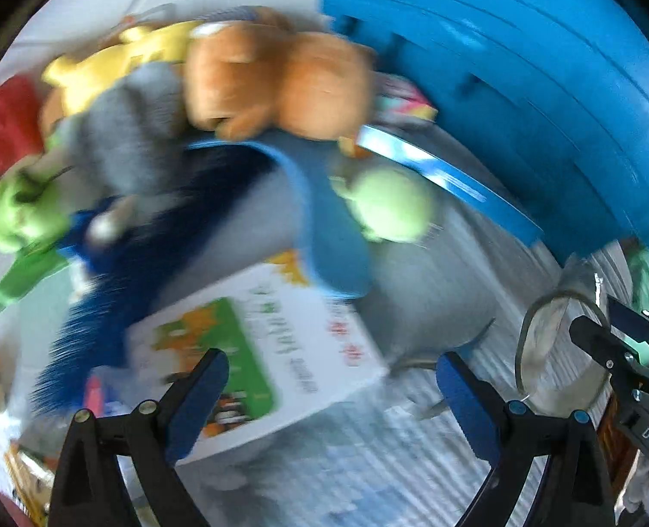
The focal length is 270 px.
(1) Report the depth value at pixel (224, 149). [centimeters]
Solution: 21.3 centimeters
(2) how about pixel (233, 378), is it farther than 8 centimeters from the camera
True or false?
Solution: True
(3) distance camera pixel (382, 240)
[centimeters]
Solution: 20.8 centimeters
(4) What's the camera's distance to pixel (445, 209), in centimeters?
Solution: 22.8 centimeters
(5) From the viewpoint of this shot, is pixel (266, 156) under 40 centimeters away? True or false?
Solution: True
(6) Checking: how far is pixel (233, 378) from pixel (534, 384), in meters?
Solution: 0.244 meters
